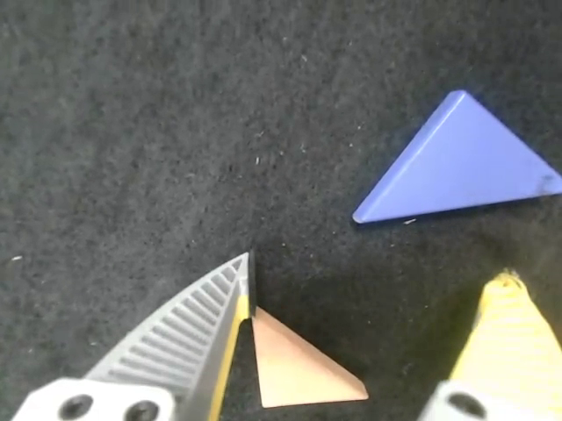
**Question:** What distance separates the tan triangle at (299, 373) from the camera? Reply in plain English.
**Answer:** The distance between the lens and the tan triangle at (299, 373) is 12.2cm.

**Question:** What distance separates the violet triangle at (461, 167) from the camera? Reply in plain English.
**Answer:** The distance between the lens and the violet triangle at (461, 167) is 10.9cm.

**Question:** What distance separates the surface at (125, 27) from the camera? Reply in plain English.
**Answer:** The distance between the lens and the surface at (125, 27) is 10.9cm.

